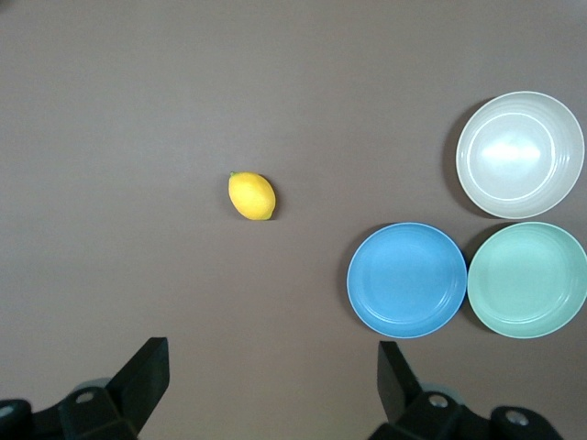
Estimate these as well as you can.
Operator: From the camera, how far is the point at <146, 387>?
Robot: 0.128 m
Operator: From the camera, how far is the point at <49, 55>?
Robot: 0.583 m
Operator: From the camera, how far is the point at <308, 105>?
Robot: 0.580 m
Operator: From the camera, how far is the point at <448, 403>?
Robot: 0.103 m
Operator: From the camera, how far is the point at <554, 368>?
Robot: 0.618 m
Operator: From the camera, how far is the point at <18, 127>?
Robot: 0.600 m
